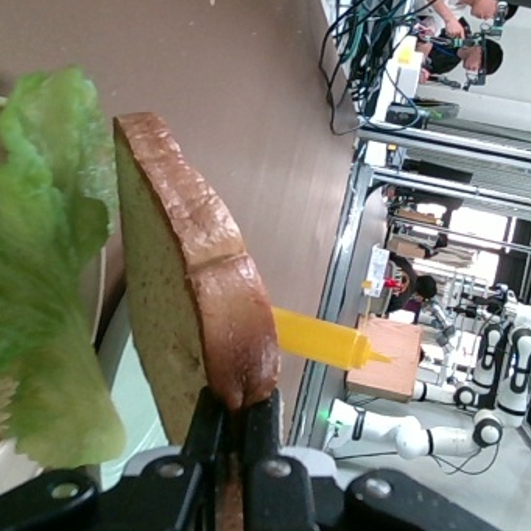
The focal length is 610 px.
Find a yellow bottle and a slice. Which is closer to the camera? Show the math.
Yellow bottle: pixel (330, 343), depth ~ 73.5 cm
Slice: pixel (200, 304), depth ~ 15.0 cm
Compare the depths: 15.0 < 73.5
Closer to the camera: slice
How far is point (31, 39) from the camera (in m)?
0.25
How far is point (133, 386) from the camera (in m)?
0.42
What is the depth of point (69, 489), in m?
0.11
